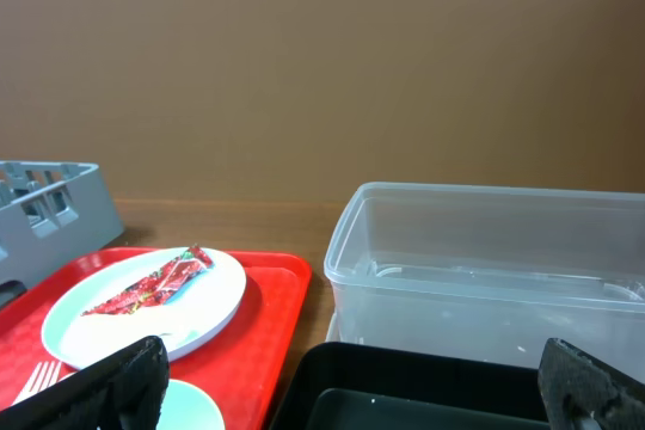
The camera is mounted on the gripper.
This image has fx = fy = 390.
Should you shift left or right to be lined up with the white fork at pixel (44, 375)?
Left
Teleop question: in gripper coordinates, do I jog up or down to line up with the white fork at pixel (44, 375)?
Down
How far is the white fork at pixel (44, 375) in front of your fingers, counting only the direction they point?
163 mm
